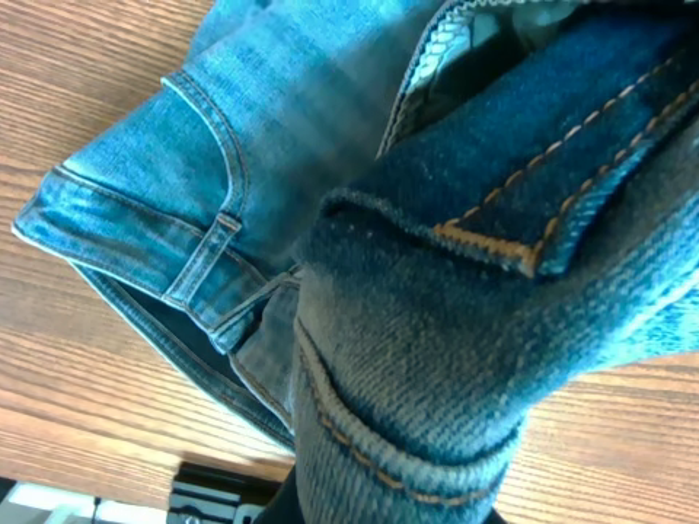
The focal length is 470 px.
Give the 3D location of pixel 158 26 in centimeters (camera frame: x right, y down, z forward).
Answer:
(-10.3, -12.7, 26.2)

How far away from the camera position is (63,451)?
38.0cm

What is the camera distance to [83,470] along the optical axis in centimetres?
38.6

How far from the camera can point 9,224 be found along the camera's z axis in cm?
31.2

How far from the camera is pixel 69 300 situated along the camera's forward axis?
1.081ft

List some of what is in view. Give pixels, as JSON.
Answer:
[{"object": "waistband", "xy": [120, 219]}]

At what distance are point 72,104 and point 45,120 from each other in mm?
20

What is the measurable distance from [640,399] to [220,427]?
12.15 inches

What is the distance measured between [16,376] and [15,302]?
6.2 cm

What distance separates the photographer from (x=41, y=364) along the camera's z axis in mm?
351

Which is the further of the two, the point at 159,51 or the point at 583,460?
the point at 583,460

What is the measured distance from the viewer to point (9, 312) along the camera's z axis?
1.103 ft

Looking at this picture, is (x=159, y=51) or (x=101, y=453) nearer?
(x=159, y=51)

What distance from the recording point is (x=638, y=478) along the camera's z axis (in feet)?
1.15

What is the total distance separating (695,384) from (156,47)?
1.347 ft

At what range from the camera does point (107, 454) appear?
1.240 feet

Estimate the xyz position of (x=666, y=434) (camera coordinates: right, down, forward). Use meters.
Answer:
(0.237, 0.129, 0.335)

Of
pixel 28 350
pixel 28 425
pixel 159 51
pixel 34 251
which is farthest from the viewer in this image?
pixel 28 425
